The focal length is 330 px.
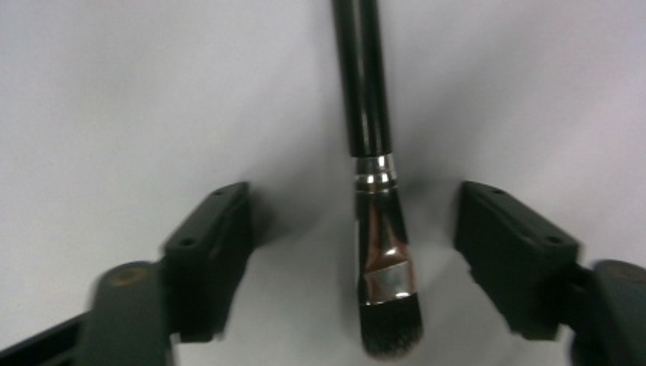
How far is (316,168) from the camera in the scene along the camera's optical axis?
0.318 feet

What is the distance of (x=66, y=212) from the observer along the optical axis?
9.9 cm

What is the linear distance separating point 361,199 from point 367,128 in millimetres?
17

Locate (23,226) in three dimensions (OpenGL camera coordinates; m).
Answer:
(-0.092, -0.013, -0.100)

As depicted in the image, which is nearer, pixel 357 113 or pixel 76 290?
pixel 357 113

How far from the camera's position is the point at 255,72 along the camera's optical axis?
9.1cm

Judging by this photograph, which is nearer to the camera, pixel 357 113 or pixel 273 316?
pixel 357 113

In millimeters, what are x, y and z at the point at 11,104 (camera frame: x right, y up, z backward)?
(-87, 22, -92)

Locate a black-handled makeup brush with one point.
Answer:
(377, 214)

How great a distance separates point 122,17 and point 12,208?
0.066 meters

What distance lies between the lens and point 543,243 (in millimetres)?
61

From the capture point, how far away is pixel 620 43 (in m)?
0.090

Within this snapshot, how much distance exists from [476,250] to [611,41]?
0.227 feet

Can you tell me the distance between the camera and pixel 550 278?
0.200 feet

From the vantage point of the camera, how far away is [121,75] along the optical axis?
0.297 feet

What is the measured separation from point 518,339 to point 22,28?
175 millimetres

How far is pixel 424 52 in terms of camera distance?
3.53 inches
